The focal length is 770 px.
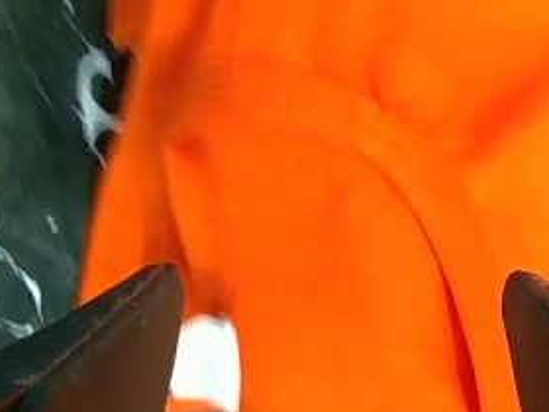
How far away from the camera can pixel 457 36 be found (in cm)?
20.5

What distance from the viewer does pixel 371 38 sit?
0.197 m

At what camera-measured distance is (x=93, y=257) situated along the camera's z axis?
0.216 meters

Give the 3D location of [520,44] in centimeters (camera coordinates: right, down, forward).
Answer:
(7.0, -4.6, 21.1)

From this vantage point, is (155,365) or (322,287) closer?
(155,365)

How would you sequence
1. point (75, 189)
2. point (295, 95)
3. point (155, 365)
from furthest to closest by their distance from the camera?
point (75, 189) > point (295, 95) > point (155, 365)

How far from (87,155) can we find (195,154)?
3.7 cm

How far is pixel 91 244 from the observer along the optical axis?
0.216 meters

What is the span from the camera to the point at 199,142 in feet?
0.629

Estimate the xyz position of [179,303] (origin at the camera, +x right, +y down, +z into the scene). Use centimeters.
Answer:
(-1.8, 1.9, 15.3)

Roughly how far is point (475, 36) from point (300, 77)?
2.12 inches

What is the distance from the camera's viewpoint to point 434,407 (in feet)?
0.668

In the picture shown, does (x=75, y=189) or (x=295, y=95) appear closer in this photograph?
(x=295, y=95)

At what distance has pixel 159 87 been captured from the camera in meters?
0.200

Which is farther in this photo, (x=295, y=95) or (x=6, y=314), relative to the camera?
(x=6, y=314)

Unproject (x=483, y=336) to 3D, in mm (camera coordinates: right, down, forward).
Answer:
(56, 35, 203)

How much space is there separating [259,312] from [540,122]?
0.313 feet

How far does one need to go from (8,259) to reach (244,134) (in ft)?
0.251

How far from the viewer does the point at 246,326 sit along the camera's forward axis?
8.02 inches

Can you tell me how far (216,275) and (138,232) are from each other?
0.085 feet

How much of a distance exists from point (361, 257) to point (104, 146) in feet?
0.251

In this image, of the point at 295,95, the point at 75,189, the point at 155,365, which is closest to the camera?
the point at 155,365

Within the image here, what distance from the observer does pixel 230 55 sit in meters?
0.184
